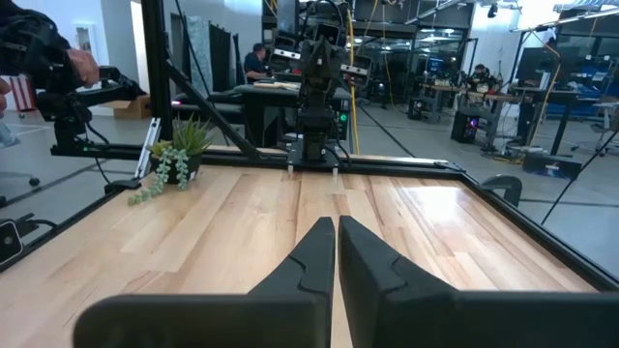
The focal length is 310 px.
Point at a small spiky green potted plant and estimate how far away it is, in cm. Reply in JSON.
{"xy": [177, 154], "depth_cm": 60.0}
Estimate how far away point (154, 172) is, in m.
0.69
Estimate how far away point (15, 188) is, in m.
2.56
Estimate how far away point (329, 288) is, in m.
0.06
